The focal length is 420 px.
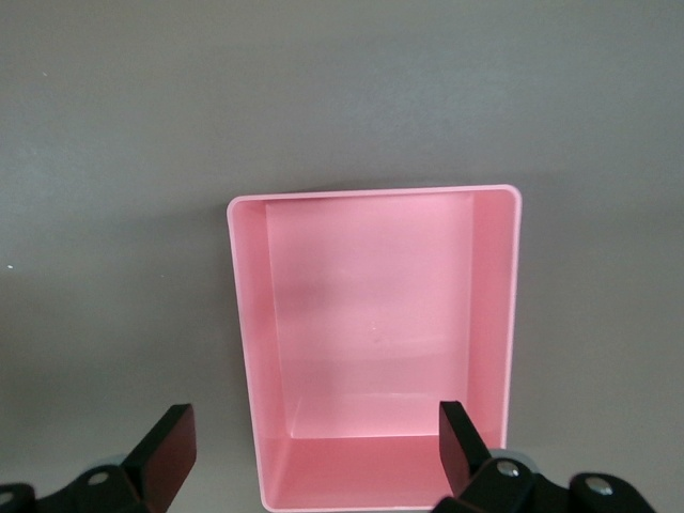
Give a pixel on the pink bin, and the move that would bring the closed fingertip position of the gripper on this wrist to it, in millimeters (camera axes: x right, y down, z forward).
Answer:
[249, 353], offset (-77, 29, 220)

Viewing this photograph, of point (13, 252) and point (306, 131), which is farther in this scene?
point (13, 252)

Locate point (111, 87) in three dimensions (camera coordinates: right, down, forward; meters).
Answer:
(-0.233, -0.171, 0.410)

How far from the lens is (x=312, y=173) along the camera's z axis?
16.81 inches

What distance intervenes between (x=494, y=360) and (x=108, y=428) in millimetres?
470

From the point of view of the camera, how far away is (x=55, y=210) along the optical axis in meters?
0.443

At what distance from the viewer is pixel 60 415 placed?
51.0 centimetres

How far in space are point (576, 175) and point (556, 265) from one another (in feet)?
0.315

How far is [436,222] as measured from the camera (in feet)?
1.434

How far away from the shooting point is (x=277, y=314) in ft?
1.545

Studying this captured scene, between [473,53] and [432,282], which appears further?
[432,282]

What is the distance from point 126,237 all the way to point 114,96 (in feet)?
0.477

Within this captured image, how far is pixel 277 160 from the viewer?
0.425 meters

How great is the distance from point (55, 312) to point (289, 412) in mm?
297

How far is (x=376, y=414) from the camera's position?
500 mm

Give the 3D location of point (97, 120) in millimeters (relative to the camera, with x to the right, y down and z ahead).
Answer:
(-252, -141, 418)

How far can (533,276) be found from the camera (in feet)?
1.475

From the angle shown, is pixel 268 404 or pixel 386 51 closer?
pixel 386 51
